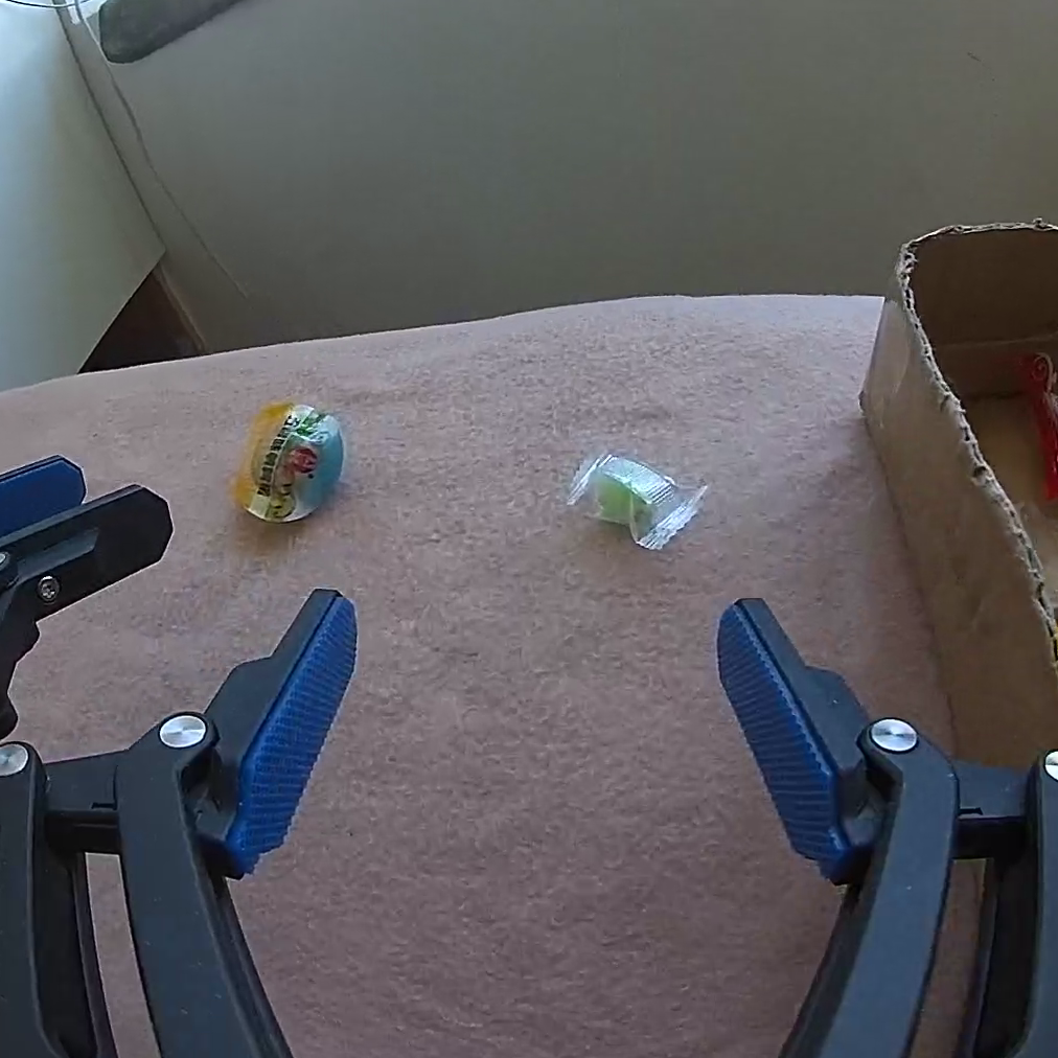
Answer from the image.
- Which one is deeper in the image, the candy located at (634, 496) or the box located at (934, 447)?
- the candy
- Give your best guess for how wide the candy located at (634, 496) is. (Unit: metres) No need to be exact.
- around 0.02m
